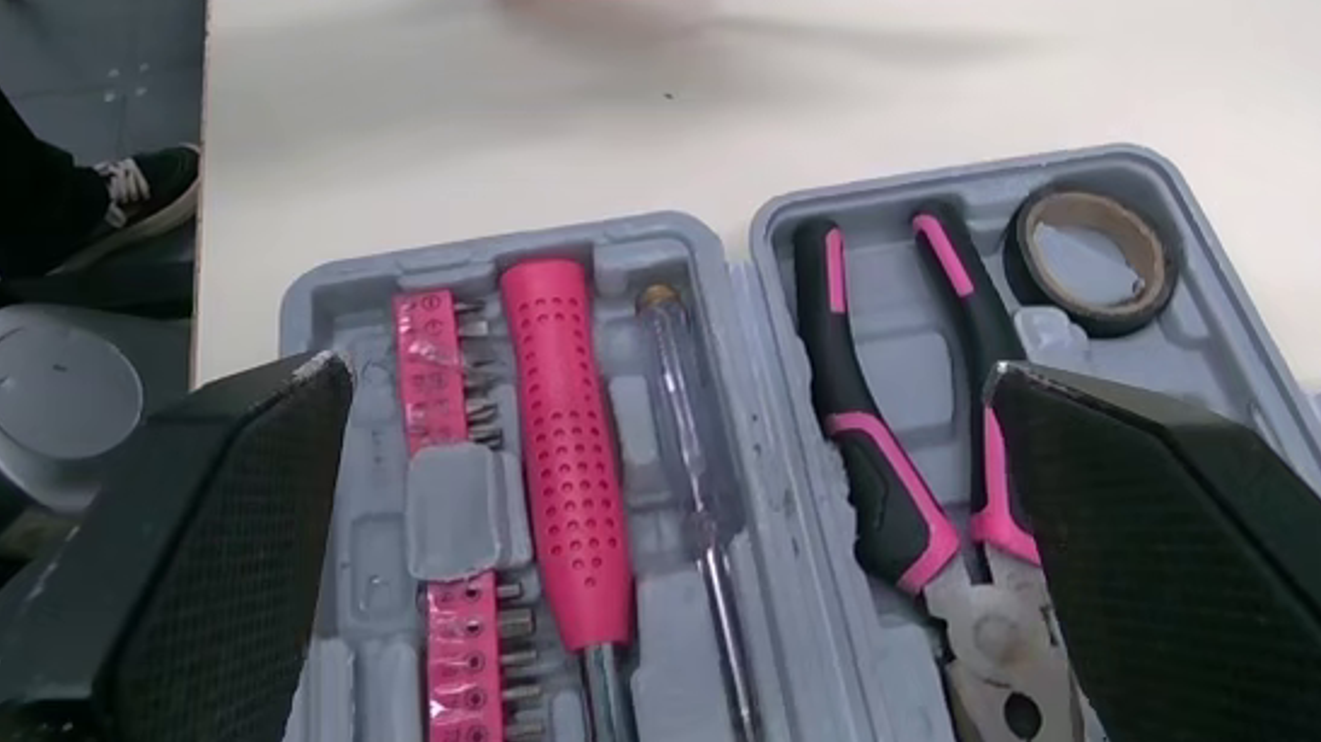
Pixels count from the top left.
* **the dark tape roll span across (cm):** 4.2
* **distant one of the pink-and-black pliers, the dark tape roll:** dark tape roll
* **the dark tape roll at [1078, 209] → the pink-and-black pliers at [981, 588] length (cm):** 11.2
